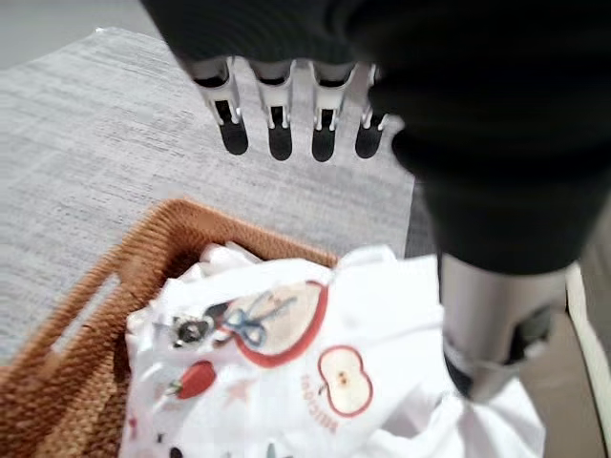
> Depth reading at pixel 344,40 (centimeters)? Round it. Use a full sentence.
Pixel 344,40 sits 7 centimeters from the camera.
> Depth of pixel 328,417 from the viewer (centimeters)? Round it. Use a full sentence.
Relative to the camera, pixel 328,417 sits at a depth of 22 centimeters.
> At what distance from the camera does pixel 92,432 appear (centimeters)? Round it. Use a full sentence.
The range from the camera to pixel 92,432 is 30 centimeters.
